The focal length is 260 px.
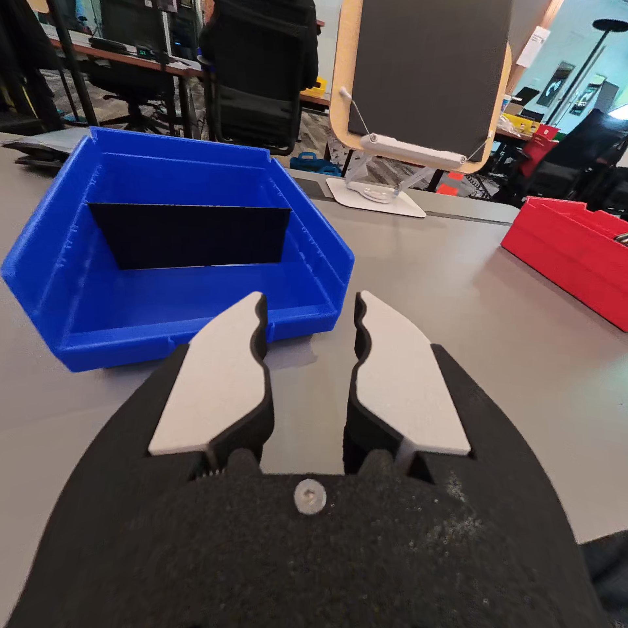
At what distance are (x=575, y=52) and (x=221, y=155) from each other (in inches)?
291.89

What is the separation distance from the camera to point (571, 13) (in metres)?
4.175

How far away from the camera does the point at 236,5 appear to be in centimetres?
117.4

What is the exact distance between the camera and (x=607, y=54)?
4.364 meters

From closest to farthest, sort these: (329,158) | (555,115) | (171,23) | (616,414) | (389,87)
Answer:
1. (616,414)
2. (389,87)
3. (329,158)
4. (171,23)
5. (555,115)

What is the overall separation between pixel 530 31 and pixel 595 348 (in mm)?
6680

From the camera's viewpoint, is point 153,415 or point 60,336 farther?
point 60,336

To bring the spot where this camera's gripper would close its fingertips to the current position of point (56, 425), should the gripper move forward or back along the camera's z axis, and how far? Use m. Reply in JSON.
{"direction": "forward", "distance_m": 0.036}

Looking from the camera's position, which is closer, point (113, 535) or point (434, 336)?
point (113, 535)

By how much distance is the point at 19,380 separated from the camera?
0.636 ft

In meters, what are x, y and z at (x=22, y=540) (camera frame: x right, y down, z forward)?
(-0.154, 0.120, 0.140)

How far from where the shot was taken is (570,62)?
452.0cm

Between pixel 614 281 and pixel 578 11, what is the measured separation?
7.066 metres

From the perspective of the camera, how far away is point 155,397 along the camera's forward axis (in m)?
0.072

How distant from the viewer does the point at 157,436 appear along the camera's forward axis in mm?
63

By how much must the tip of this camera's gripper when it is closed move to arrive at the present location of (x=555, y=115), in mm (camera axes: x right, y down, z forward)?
(4174, -3422, 4414)

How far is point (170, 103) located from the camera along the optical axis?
192.8 cm

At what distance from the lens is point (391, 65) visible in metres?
0.448

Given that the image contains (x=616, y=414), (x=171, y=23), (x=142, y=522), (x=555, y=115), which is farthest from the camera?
(x=555, y=115)

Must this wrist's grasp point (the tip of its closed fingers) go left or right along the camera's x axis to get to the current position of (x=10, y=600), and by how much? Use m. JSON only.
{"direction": "left", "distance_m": 0.143}

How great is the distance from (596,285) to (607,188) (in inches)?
138.15

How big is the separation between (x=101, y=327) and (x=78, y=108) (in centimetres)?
422.4

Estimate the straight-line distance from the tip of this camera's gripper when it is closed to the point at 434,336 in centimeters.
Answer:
23.7

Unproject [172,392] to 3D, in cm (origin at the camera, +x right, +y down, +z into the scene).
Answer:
(-4.0, 2.2, 7.4)

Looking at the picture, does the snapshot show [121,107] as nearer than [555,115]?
Yes

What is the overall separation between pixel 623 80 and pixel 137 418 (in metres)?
8.011

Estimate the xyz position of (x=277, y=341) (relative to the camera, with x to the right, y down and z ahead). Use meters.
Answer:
(-0.037, 0.028, 0.269)
